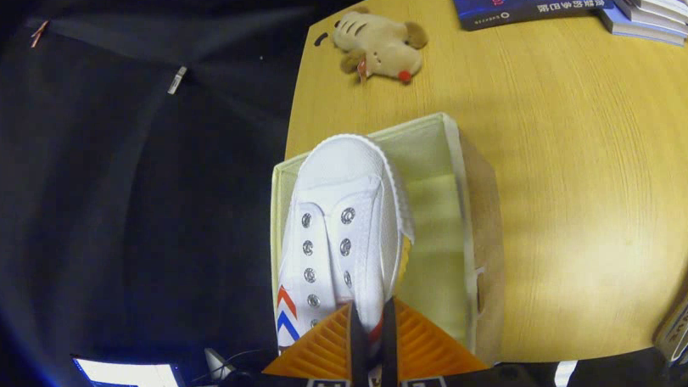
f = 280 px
Prompt: In this picture, how far from the camera is pixel <447, 126>?
Response: ~181 millimeters

Prompt: How far from the camera would you say the open storage box @ <474, 218> is?
Response: ~166 millimeters

Prompt: How far is pixel <448, 260> from where the picture was taken?
Response: ~311 millimeters

